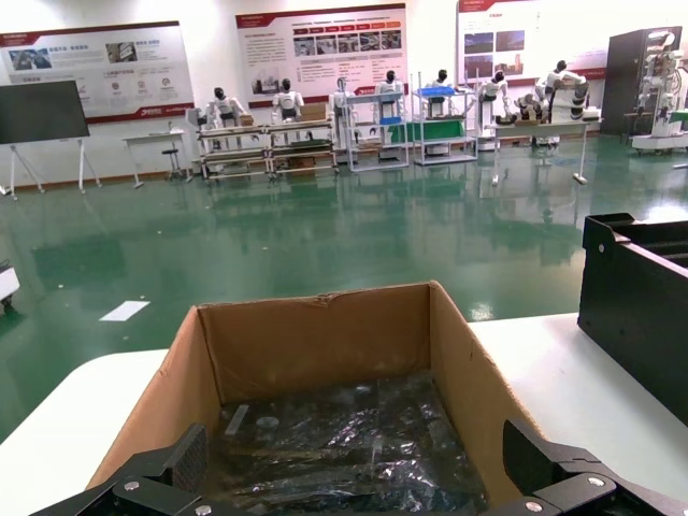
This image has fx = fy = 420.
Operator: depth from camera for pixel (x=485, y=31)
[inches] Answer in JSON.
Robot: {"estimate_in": 278}
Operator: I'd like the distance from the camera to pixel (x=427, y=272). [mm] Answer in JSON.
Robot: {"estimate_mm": 2723}
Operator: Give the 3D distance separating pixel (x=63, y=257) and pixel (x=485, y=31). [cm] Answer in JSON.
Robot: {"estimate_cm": 704}
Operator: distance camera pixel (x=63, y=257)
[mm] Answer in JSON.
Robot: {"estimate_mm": 3673}
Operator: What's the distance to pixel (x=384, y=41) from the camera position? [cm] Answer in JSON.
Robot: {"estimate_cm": 711}
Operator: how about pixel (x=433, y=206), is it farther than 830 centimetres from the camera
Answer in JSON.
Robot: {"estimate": false}
